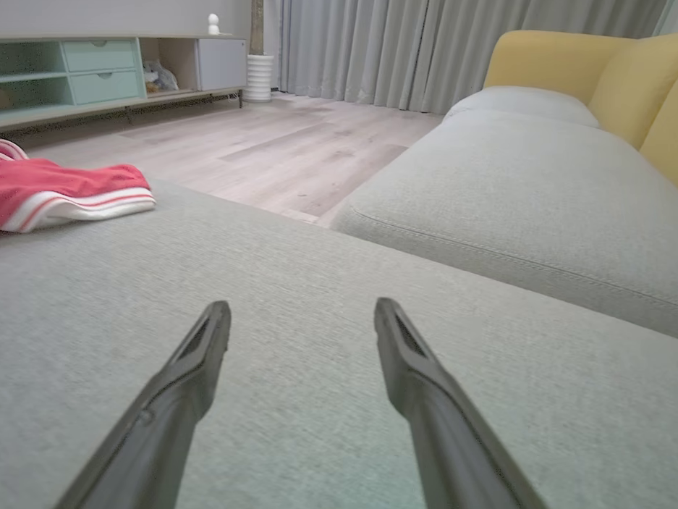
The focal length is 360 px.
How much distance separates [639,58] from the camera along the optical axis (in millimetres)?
1554

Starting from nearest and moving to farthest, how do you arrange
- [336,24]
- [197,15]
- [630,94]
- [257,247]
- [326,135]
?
[257,247] → [630,94] → [326,135] → [197,15] → [336,24]

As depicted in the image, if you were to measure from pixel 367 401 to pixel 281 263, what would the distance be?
0.14 meters

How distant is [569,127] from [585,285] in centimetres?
86.5

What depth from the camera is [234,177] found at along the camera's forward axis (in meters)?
1.57

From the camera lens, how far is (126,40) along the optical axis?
1900 millimetres

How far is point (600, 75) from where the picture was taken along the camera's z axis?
219.5cm

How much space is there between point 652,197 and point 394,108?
317.1 centimetres

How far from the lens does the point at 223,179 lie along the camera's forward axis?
1542 millimetres

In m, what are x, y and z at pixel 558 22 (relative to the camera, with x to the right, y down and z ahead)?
(1.630, -1.733, 2.915)

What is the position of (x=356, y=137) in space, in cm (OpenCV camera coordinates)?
(10.5, -75.3, 239.6)

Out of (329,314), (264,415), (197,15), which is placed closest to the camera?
(264,415)

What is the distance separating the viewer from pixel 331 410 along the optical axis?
6.58 inches

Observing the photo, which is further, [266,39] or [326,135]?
[266,39]

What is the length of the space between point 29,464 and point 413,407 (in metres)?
0.16

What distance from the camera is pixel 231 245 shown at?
0.30 metres

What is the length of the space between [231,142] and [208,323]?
215.2 cm

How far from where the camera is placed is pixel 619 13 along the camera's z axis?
2.77 meters

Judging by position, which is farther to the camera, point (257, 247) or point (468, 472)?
point (257, 247)

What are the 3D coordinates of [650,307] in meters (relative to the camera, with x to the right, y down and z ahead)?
(0.333, 0.057, 0.407)

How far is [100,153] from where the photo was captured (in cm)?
169.9

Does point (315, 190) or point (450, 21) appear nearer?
point (315, 190)

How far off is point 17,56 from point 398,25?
9.425 ft
